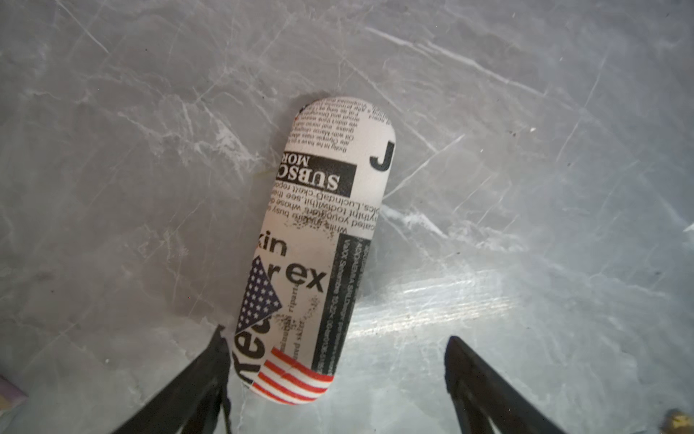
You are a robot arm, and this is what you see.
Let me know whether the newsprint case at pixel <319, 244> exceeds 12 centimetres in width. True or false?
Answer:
False
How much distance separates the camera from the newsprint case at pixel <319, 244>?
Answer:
Around 11.9 centimetres
